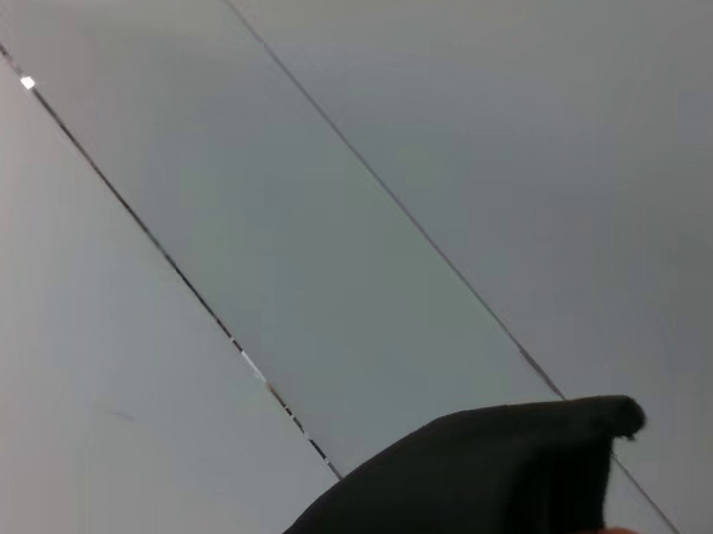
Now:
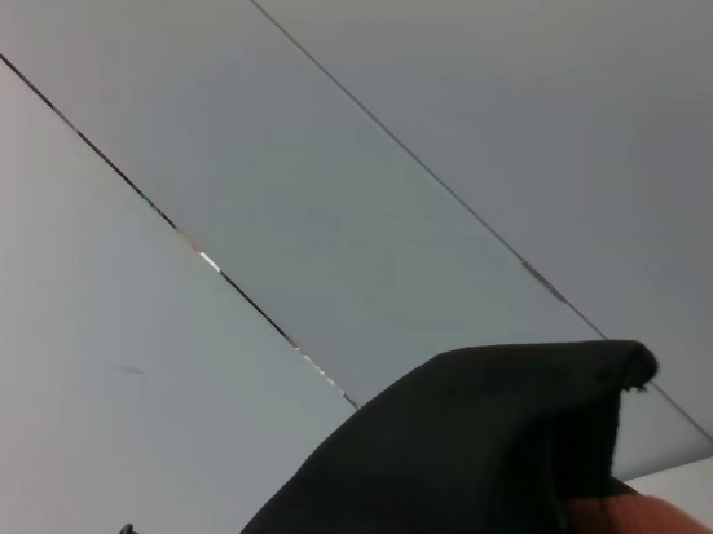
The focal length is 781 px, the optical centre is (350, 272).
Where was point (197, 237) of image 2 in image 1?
[209, 297]
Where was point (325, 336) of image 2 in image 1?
[318, 404]
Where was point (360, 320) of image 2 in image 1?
[355, 390]
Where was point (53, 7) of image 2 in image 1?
[101, 64]
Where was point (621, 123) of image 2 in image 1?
[624, 229]
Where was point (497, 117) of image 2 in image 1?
[508, 210]
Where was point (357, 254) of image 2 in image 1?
[360, 325]
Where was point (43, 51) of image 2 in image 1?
[85, 103]
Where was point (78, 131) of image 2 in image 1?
[106, 180]
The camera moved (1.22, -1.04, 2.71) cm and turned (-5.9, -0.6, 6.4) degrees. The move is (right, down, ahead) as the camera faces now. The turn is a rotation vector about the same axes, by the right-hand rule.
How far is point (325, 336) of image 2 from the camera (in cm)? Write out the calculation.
Same point in image 1: (318, 404)
Lens distortion: small
Without the rotation = (318, 404) rotated by (5.9, 0.6, -6.4) degrees = (337, 325)
Parallax in x = 337 - 325 = 12 px
Pixels from centre = 337 - 350 = -13 px
Depth = (focal length * move right - pixels from centre * move ahead) / parallax = (781 * 1.22 - (-13) * 2.71) / 12 = (952.82 - (-35.23)) / 12 = 988.05 / 12 = 82.3 cm
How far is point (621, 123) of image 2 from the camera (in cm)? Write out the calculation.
Same point in image 1: (624, 229)
Lens distortion: small
Without the rotation = (624, 229) rotated by (5.9, 0.6, -6.4) degrees = (626, 116)
Parallax in y = 116 - 123 = -7 px, too small to triangulate
Depth by eye ~ 53.0 cm
